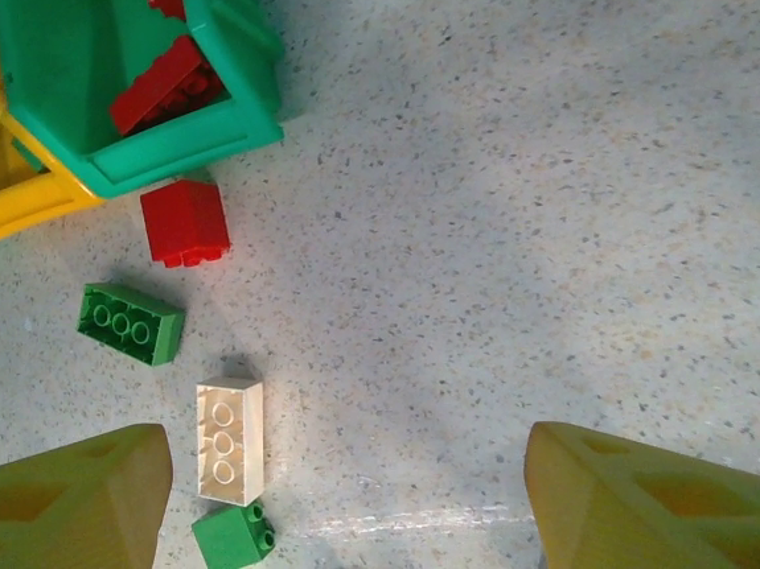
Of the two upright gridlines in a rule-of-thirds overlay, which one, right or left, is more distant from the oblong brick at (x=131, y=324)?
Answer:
right
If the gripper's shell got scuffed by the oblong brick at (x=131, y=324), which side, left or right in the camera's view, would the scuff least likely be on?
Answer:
right
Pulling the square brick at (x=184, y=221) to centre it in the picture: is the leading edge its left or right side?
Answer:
right
